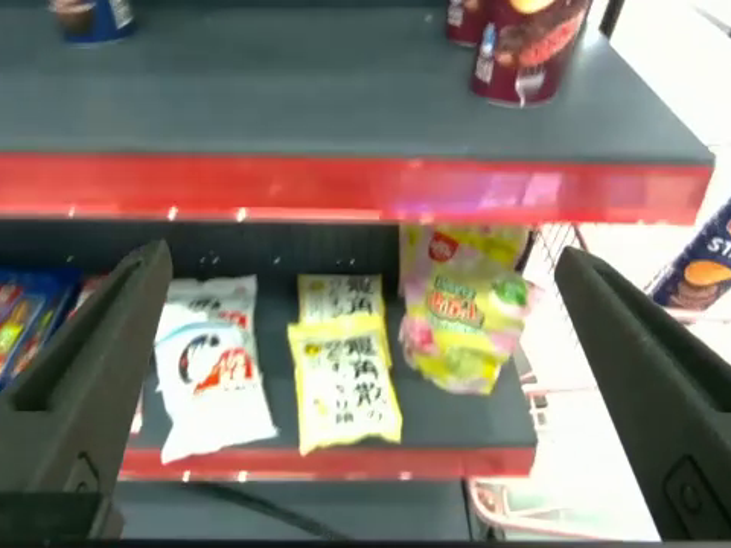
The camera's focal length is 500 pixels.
- Find the real distance, not the image one, between the shelf near (270, 181) and the spot at pixel (428, 52).
a) 6 centimeters
b) 22 centimeters
c) 11 centimeters
- b
- How much more depth does the spot at pixel (440, 131) have than the spot at pixel (26, 452)?
a) 5 centimeters
b) 9 centimeters
c) 27 centimeters
d) 16 centimeters
- c
- Which one is closer to the lens, the spot at pixel (308, 78) or the shelf near (270, 181), in this image?
a) the shelf near (270, 181)
b) the spot at pixel (308, 78)
- a
- how much further back is the spot at pixel (488, 457) compared to the spot at pixel (63, 143)
a) 63 centimeters
b) 31 centimeters
- b
- Tell me how much more distant the spot at pixel (580, 524) is than the spot at pixel (428, 52).
a) 108 centimeters
b) 222 centimeters
c) 53 centimeters
d) 26 centimeters
- c
- If you stretched a string from the spot at pixel (580, 524) straight to the spot at pixel (440, 131), how long would it be?
a) 92 centimeters
b) 139 centimeters
- a
